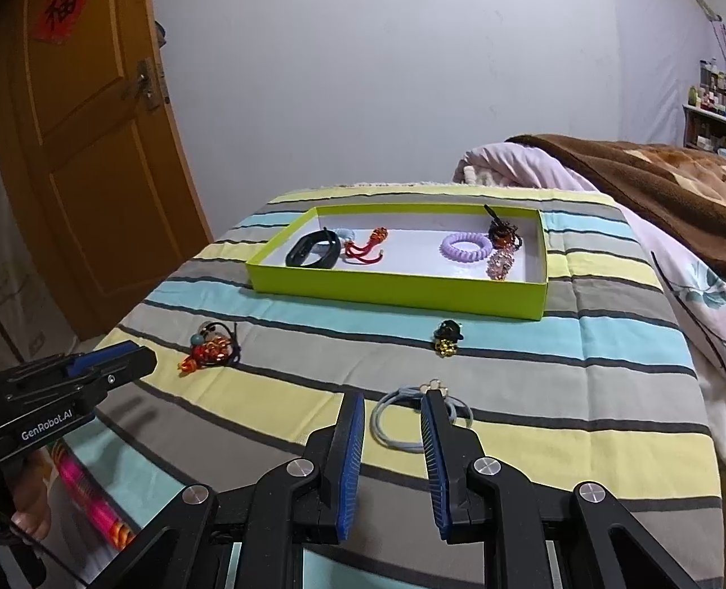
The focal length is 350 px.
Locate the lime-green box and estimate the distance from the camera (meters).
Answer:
(393, 289), 0.278 meters

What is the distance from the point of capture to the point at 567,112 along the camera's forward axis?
127.3 cm

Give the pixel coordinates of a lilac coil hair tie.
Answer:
(466, 247)

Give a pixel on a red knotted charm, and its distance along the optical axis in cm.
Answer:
[361,253], 36.8 cm

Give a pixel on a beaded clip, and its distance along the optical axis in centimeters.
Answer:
[502, 232], 33.4 centimeters

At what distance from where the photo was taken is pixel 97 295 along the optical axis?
1236 mm

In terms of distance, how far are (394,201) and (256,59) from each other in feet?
3.602

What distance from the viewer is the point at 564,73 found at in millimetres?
1164

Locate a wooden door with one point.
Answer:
(89, 162)

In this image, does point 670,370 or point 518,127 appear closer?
point 670,370

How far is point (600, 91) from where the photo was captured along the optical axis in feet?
3.949

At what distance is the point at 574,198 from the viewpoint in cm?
41.4

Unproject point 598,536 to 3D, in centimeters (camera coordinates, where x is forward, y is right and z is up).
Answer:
(4.4, 4.6, -4.8)

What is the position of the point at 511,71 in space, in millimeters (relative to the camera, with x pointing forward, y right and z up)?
(1173, 617, 987)

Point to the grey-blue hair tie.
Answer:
(375, 421)

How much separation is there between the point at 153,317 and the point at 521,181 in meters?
0.682

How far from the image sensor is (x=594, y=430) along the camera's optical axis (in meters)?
0.156

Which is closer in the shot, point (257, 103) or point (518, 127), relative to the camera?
point (257, 103)

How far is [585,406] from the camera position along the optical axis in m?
0.170

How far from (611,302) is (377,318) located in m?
0.199

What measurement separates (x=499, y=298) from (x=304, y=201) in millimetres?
421

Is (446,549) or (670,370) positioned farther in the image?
(670,370)

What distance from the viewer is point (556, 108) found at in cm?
126.7
